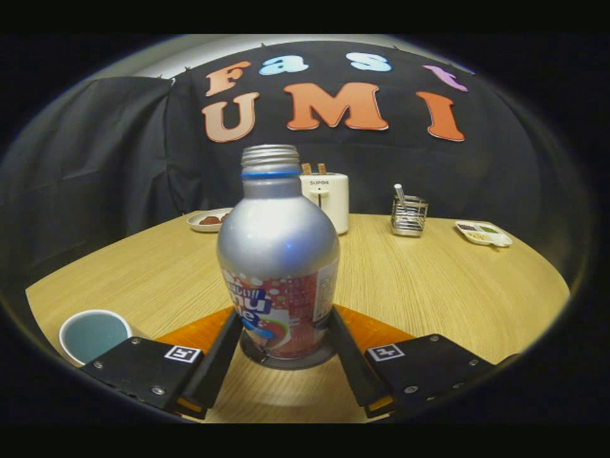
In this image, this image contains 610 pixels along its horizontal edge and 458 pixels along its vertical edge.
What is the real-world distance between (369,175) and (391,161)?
0.362 ft

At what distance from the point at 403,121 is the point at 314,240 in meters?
0.794

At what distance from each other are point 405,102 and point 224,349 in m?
0.925

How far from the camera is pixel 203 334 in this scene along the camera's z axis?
0.299 ft

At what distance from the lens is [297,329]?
0.372ft

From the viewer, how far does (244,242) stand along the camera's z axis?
9.3cm

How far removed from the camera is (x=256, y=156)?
0.095m

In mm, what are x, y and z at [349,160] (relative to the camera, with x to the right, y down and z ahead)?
(173, -290, 714)

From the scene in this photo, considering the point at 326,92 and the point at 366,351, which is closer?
the point at 366,351

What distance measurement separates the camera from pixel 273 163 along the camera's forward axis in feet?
0.314

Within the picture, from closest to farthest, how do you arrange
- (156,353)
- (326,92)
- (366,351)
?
(156,353) < (366,351) < (326,92)

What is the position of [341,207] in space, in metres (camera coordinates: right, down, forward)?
(0.086, -0.059, 0.473)

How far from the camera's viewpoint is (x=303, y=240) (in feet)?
0.312

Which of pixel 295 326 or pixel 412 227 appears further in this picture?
pixel 412 227

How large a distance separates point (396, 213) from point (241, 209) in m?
0.455

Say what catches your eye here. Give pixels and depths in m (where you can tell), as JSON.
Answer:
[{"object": "white toaster", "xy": [327, 198], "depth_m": 0.458}, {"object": "white divided dish", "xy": [483, 233]}, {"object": "orange flat mat", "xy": [375, 331], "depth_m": 0.101}, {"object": "round wooden table", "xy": [438, 286]}, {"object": "silver bottle", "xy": [278, 254], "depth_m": 0.091}, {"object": "wire utensil holder", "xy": [409, 214]}]

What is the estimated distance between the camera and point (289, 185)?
10.0 cm

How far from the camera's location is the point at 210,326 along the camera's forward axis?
0.104 meters
